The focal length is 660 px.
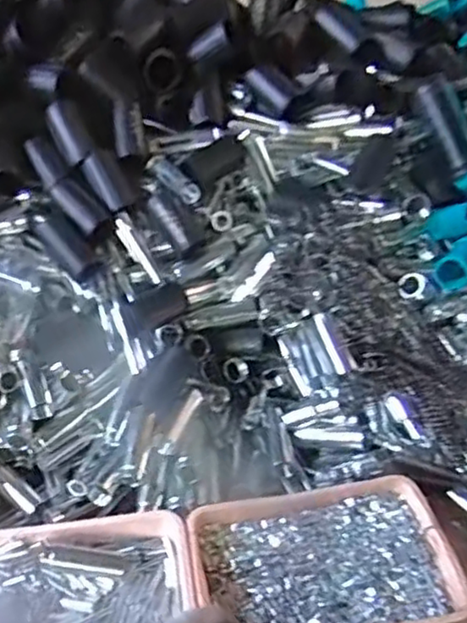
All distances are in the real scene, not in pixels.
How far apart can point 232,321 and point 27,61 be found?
13.35 inches

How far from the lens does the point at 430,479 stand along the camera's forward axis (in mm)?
599

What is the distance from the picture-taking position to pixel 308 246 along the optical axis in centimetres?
66.2

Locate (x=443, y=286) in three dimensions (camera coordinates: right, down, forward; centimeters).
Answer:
(19.8, -1.8, 67.9)

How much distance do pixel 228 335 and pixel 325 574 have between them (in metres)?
0.28

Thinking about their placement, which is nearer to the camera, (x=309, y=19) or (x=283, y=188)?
(x=283, y=188)

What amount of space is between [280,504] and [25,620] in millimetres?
237

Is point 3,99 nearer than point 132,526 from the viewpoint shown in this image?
No

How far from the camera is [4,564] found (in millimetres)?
510

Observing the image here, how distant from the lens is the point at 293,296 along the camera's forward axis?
26.16 inches

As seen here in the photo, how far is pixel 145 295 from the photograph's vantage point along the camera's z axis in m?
0.66

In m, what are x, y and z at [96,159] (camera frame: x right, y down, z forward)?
(-0.136, -0.142, 0.671)

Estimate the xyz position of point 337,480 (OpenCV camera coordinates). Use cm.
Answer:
(9.3, 15.3, 59.1)

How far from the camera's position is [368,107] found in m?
0.78

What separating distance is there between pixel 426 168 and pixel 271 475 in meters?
0.35

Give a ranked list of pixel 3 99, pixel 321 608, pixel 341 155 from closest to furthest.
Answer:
1. pixel 321 608
2. pixel 3 99
3. pixel 341 155

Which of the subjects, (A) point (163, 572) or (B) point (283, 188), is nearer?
(A) point (163, 572)

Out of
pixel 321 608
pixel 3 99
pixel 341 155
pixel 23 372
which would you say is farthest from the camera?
pixel 341 155

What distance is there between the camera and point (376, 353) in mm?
641

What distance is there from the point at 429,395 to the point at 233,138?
32.2 centimetres

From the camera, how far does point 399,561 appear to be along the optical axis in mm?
526

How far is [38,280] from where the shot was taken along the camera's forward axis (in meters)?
0.68

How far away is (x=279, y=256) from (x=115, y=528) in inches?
12.24
